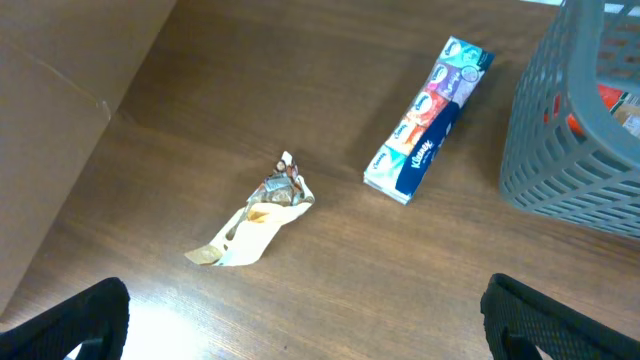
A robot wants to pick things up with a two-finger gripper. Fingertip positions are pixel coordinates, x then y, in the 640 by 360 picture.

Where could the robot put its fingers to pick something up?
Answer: [[404, 107], [457, 133]]

